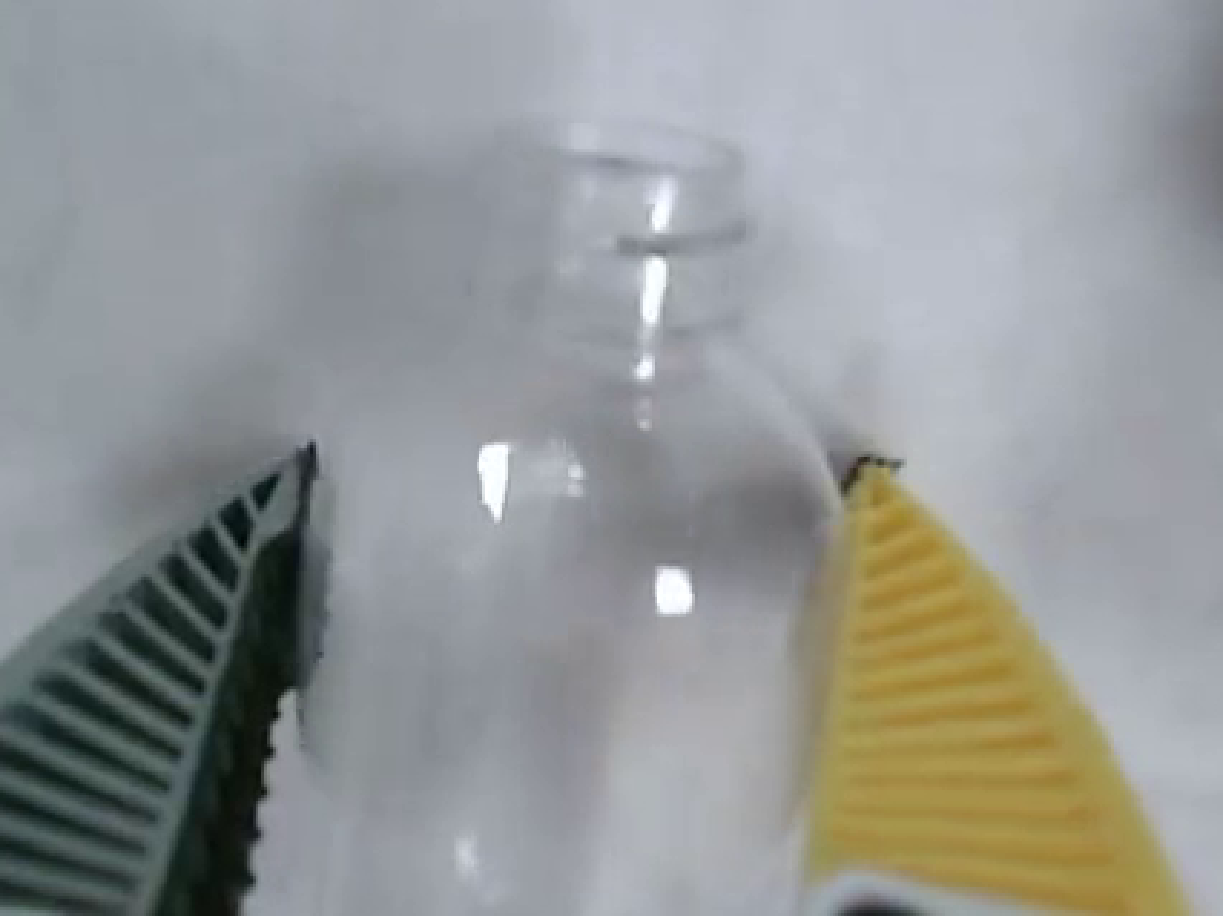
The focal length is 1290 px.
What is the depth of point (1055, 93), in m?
0.111
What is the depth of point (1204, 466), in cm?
12.2
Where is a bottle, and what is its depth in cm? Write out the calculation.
Location: (587, 509)
Edge pixels: (327, 548), (812, 572)
Apparent size = sqrt((812 - 327)^2 + (572 - 548)^2) = 486 px
True size: about 4.9 cm
Depth = focal length * true size / apparent size = 1290 * 4.9 / 486 = 13.0 cm
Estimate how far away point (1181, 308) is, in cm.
11.7
